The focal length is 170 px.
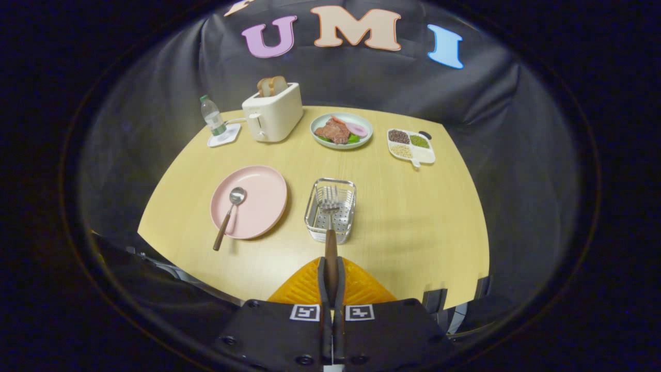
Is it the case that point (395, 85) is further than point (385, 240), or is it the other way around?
point (395, 85)

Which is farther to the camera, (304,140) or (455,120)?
(455,120)

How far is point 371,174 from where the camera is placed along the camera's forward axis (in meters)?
0.433

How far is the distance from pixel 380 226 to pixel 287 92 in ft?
1.627

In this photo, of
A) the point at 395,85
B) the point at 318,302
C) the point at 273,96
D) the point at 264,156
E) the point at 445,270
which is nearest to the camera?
the point at 318,302

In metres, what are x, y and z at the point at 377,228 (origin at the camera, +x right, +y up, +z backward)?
(0.092, -0.086, -0.347)

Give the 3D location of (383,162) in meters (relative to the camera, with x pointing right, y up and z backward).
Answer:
(0.139, 0.099, -0.460)

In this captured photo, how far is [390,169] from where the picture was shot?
1.458 ft

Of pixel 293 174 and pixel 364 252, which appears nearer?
pixel 364 252

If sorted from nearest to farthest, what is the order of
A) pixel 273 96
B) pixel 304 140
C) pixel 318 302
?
1. pixel 318 302
2. pixel 273 96
3. pixel 304 140

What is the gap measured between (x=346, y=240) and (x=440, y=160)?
0.430 meters

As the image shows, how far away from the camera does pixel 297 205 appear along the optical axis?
0.382 metres

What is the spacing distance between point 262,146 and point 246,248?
0.361 metres

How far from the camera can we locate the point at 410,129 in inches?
22.55

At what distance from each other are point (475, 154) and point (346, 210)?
0.898 m

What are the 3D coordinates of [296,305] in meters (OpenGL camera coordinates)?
(-0.019, -0.065, -0.066)

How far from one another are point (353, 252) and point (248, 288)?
0.239 meters

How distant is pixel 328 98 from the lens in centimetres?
68.5

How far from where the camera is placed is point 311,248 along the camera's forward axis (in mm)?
322

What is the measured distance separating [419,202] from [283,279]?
0.370m

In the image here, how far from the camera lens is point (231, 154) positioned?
0.478m

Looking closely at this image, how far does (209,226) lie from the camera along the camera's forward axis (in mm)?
334

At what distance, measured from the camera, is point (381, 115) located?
62.5 cm
